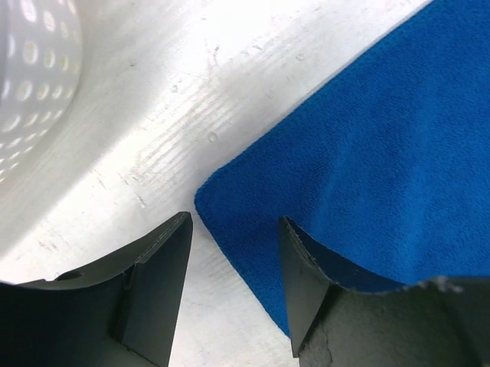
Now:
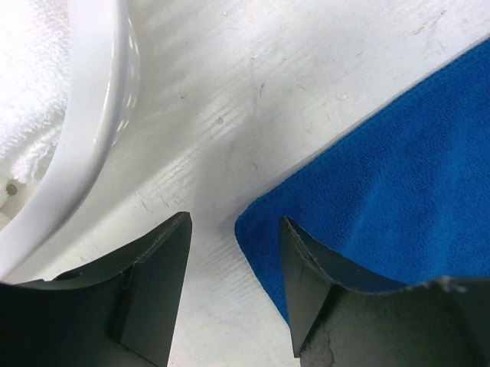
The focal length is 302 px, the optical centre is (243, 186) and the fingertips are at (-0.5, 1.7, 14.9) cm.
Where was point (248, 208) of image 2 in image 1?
[209, 179]
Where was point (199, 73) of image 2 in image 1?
[149, 38]
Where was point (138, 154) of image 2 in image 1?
[91, 129]
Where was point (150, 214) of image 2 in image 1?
[109, 193]
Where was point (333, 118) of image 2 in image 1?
[294, 81]
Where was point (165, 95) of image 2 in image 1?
[114, 64]
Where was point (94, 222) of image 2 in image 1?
[51, 205]
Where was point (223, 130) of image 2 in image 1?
[179, 99]
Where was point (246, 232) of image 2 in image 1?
[209, 205]
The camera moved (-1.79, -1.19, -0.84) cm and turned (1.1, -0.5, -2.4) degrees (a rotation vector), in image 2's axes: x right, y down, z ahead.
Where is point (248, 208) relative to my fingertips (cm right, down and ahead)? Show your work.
Same point in image 1: (209, 179)
Lens distortion: small
With the camera's turn undone = (209, 179) rotated by (-1.1, 0.5, 2.4) degrees = (212, 183)
Parallax in x = 212 − 248 = -36 px
Pixels from centre = 212 − 243 = -31 px
Depth = (focal length × move right − pixels from centre × move ahead) ÷ parallax = (302 × (-1.79) − (-31) × (-0.84)) ÷ (-36) = (-540.58 − 26.04) ÷ (-36) = -566.62 ÷ (-36) = 15.7 cm
Right of the camera = (x − centre x) × depth ÷ focal length = (248 − 243) × 15.7 ÷ 302 = 0.3 cm
Down from the camera = (y − centre y) × depth ÷ focal length = (208 − 186) × 15.7 ÷ 302 = 1.1 cm
From the fingertips = (right, down, depth) − fingertips = (0.3, 1.1, 15.7) − (-0.5, 1.7, 14.9) = (0.8, -0.6, 0.8) cm
Would closing now pinch that exact spot? maybe
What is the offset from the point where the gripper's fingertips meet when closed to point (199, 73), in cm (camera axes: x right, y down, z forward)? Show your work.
Same point in image 1: (149, 38)
Lens distortion: small
With the camera's turn undone = (149, 38) rotated by (-1.1, 0.5, 2.4) degrees = (159, 42)
Parallax in x = 159 − 199 = -40 px
Pixels from centre = 159 − 243 = -84 px
Depth = (focal length × move right − pixels from centre × move ahead) ÷ parallax = (302 × (-1.79) − (-84) × (-0.84)) ÷ (-40) = (-540.58 − 70.56) ÷ (-40) = -611.14 ÷ (-40) = 15.3 cm
Right of the camera = (x − centre x) × depth ÷ focal length = (199 − 243) × 15.3 ÷ 302 = -2.2 cm
Down from the camera = (y − centre y) × depth ÷ focal length = (73 − 186) × 15.3 ÷ 302 = -5.7 cm
From the fingertips = (right, down, depth) − fingertips = (-2.2, -5.7, 15.3) − (-0.5, 1.7, 14.9) = (-1.7, -7.4, 0.4) cm
Would closing now pinch that exact spot? no
